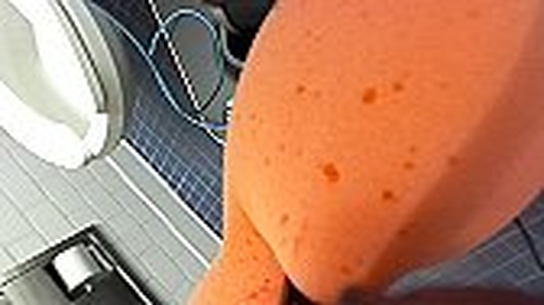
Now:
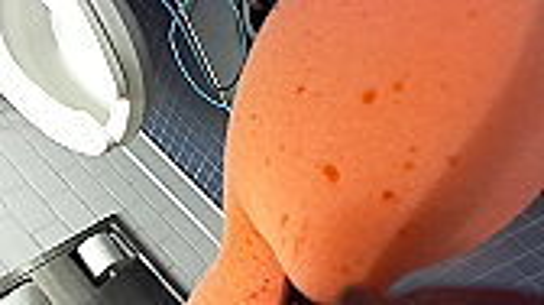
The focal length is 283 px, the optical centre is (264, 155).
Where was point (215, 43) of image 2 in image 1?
[195, 64]
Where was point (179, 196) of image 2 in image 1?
[160, 206]
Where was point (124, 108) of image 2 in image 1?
[102, 121]
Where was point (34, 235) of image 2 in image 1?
[7, 247]
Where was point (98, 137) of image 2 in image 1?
[78, 150]
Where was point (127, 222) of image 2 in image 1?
[107, 234]
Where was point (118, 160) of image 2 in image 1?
[99, 170]
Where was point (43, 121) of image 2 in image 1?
[21, 132]
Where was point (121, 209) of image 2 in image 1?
[101, 220]
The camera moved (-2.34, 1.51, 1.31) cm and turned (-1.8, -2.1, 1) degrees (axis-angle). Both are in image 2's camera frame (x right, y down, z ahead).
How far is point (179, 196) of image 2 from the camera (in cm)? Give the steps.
Match in image 1: (160, 206)
Lens distortion: small
Corrected for the turn = (160, 206) rotated by (1.8, 2.1, -1) degrees = (173, 198)
Shift in x = 173 − 179 = -6 px, too small to triangulate
Estimated depth ≈ 103.7 cm
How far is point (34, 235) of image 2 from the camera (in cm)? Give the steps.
Match in image 1: (7, 247)
Lens distortion: small
Corrected for the turn = (7, 247) rotated by (1.8, 2.1, -1) degrees = (29, 239)
Shift in x = 29 − 34 = -5 px, too small to triangulate
Estimated depth ≈ 80.1 cm
